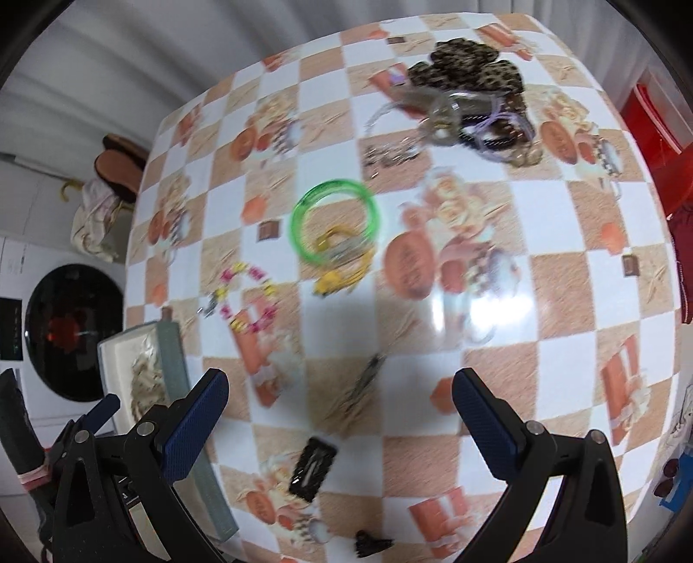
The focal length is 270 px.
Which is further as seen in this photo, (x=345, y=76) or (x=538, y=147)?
(x=345, y=76)

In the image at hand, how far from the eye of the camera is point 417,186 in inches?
8.05

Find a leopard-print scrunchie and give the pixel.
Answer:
(468, 73)

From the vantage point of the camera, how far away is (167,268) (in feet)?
0.970

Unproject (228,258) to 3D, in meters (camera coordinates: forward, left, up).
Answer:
(0.261, 0.116, 0.039)

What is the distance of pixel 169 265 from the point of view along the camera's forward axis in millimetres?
296

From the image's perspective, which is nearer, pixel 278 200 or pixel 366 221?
pixel 366 221

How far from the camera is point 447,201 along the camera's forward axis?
195 mm

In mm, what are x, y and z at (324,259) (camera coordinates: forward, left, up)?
(224, 13, 31)

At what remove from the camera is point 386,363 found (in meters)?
0.200

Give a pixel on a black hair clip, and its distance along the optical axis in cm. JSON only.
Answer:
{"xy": [314, 474], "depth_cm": 20.3}

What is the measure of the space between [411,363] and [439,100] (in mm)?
223

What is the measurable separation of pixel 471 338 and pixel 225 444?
270mm

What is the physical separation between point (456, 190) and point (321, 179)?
0.405 ft

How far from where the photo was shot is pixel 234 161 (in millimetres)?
278

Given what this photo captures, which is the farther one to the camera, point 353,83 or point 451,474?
point 353,83

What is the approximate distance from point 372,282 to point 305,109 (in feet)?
0.720

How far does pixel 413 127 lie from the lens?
0.210 m

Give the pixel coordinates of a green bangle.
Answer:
(336,221)

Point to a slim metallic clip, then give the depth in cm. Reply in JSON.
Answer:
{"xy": [366, 381], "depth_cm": 20.4}

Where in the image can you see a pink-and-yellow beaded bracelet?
(251, 299)

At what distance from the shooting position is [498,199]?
0.593 feet
